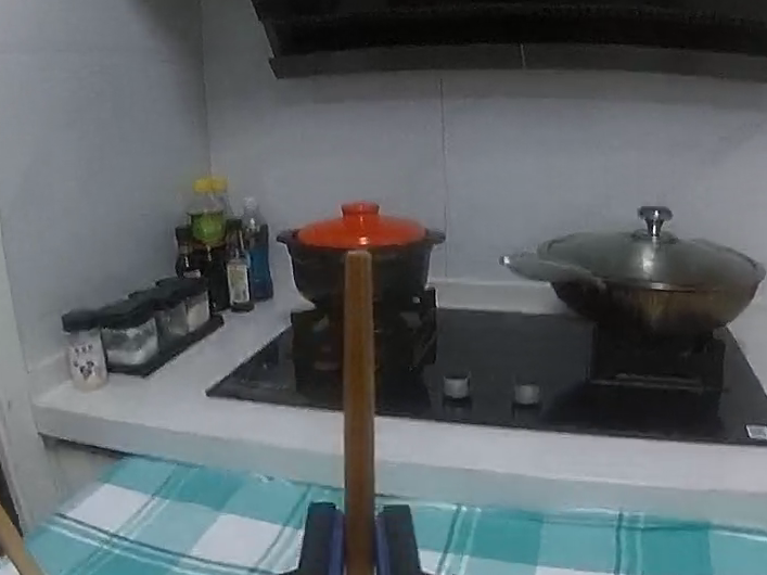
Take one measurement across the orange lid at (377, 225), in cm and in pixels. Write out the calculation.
Physical span ≈ 17.5 cm
Endpoints: (305, 225), (424, 225)
Span in the image = 424 − 305 = 119 px
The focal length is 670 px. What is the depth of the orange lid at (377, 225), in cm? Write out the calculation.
Depth = focal length × physical span ÷ span in the image = 670 × 17.5 ÷ 119 = 98.5 cm
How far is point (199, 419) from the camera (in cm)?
81.9
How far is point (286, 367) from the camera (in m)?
0.948
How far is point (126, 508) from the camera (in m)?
0.721
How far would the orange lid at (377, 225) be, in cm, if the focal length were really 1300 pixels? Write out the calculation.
Depth = focal length × physical span ÷ span in the image = 1300 × 17.5 ÷ 119 = 191.2 cm
